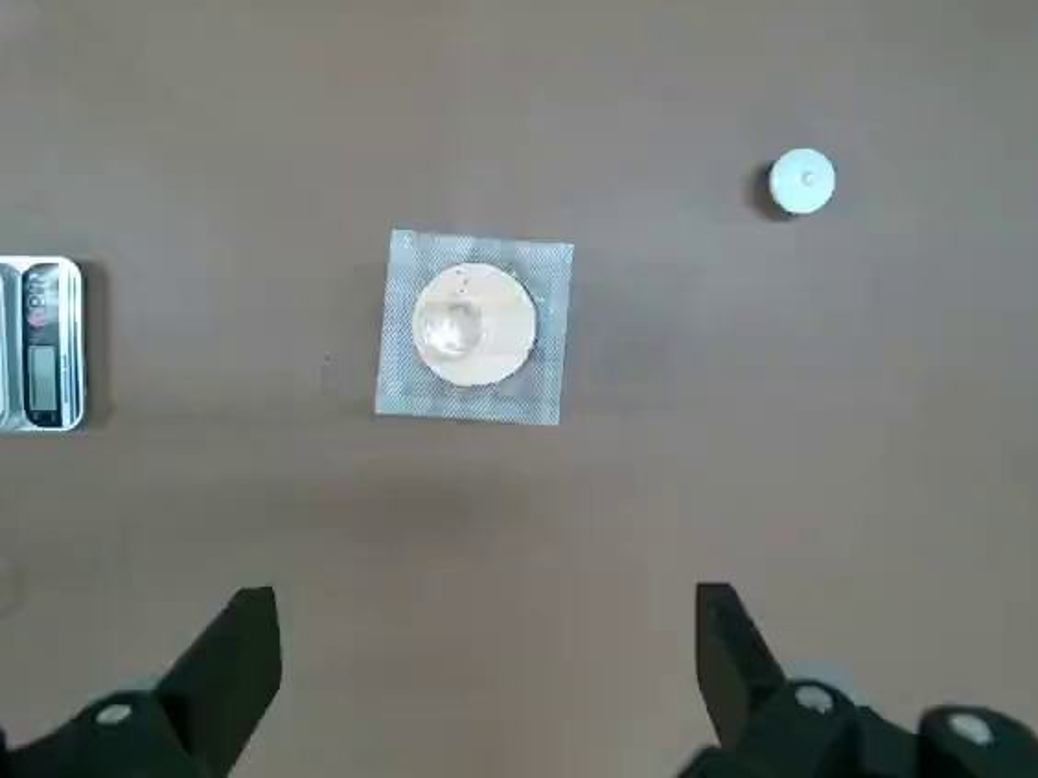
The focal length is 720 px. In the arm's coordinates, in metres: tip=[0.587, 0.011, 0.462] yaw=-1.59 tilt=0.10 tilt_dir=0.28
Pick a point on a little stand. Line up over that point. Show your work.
Little stand: pixel (475, 326)
Where the gripper would land: (537, 410)
Offset right in the image ≈ -0.040 m
Offset up in the image ≈ 0.058 m
Image right, in the arm's axes = (cos(yaw), sin(yaw)) = (cos(-1.59), sin(-1.59)) = (-0.019, -1.000)
Image up, in the arm's axes = (-sin(yaw), cos(yaw)) = (1.000, -0.019)
Move = offset right × image right + offset up × image up = -0.040 × (-0.019, -1.000) + 0.058 × (1.000, -0.019) = (0.059, 0.039) m
Target = tip + move = (0.587, 0.011) + (0.059, 0.039) = (0.646, 0.050) m
Distance to move = √(0.059² + 0.039²) = 0.071 m
Lined up to begin with (within 0.02 m)? 0.071 ≥ 0.02, so no
